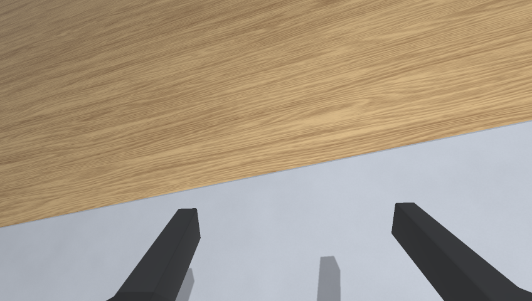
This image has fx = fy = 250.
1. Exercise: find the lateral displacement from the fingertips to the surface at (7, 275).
left 247 mm
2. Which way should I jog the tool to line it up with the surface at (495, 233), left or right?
right
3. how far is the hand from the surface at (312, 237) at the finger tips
~78 mm
